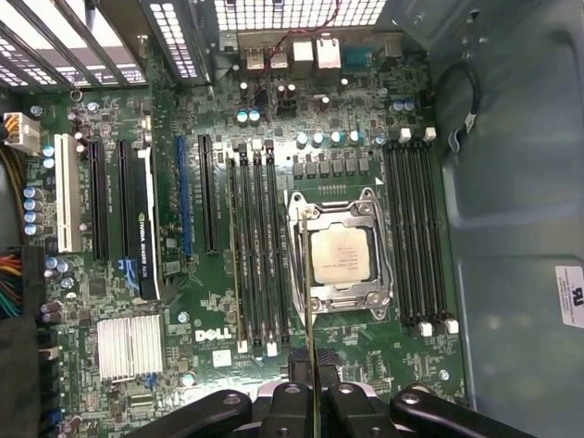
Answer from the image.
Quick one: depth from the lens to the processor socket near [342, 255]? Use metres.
approximately 0.278 metres
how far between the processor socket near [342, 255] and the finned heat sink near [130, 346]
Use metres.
approximately 0.169 metres
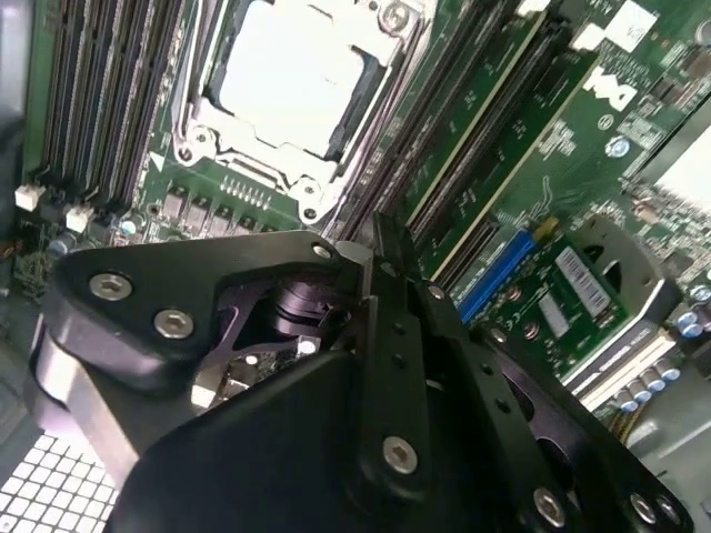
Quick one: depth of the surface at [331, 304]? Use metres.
approximately 0.114 metres
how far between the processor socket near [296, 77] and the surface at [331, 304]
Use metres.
approximately 0.088 metres
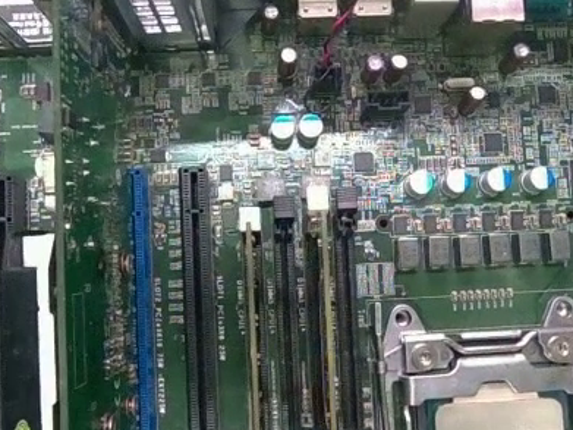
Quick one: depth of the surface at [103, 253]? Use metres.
approximately 0.151 metres
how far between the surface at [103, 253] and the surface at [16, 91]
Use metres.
approximately 0.084 metres
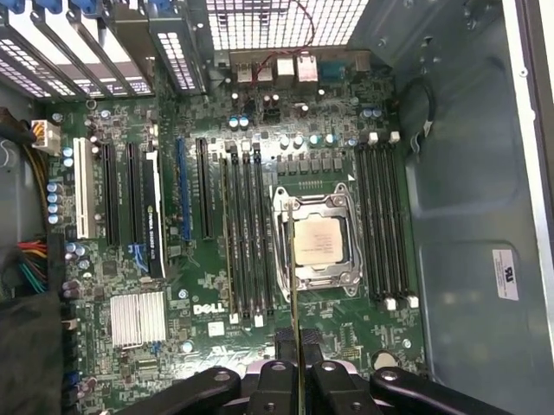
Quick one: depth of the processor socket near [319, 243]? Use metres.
approximately 0.304 metres
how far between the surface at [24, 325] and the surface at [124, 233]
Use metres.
approximately 0.099 metres
